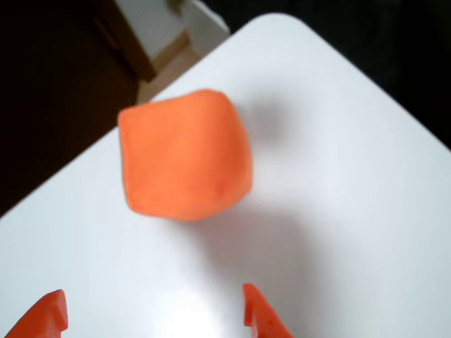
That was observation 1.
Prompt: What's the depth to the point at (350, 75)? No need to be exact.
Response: Depth: 18 cm.

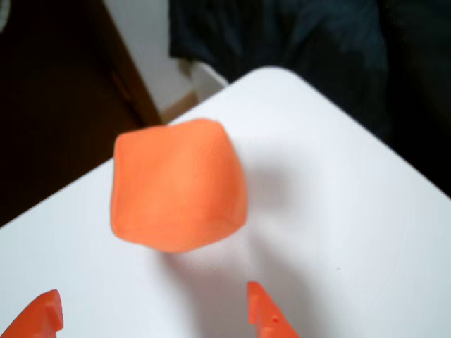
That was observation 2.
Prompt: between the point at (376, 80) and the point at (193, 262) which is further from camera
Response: The point at (376, 80) is further away.

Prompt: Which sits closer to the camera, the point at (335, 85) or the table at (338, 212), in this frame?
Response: Looks like the table at (338, 212).

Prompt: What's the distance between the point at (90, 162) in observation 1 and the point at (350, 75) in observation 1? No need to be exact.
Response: ~21 cm

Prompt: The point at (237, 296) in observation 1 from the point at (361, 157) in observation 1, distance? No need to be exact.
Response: I get 13 cm.

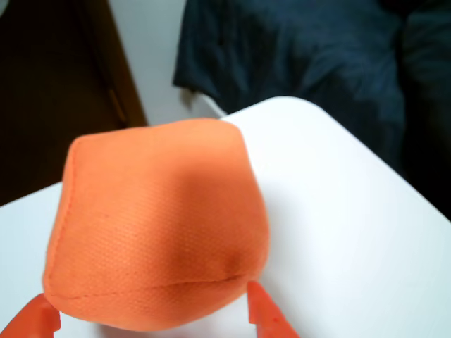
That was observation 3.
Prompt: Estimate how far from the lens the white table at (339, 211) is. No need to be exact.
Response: Around 14 cm.

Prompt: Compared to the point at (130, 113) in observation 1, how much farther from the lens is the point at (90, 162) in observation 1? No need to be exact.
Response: Around 5 cm deeper.

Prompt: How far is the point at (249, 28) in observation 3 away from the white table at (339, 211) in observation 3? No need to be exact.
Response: About 40 cm apart.

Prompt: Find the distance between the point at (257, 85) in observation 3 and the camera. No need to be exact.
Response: Depth: 46 cm.

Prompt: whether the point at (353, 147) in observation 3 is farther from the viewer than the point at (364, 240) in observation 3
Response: yep

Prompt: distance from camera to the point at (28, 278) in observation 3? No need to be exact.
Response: Depth: 12 cm.

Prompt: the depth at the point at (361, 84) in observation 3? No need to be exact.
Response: Estimated at 32 cm.

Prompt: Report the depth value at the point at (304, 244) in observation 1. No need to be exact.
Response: 17 cm from the camera.

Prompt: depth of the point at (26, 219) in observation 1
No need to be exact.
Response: I'd estimate 18 cm.

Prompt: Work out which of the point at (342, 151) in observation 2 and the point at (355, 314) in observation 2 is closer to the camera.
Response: Pretty sure it's the point at (355, 314) in observation 2.

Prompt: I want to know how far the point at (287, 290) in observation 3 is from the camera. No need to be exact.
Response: I'd say 12 cm.

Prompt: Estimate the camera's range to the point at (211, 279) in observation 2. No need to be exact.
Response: Estimated at 15 cm.

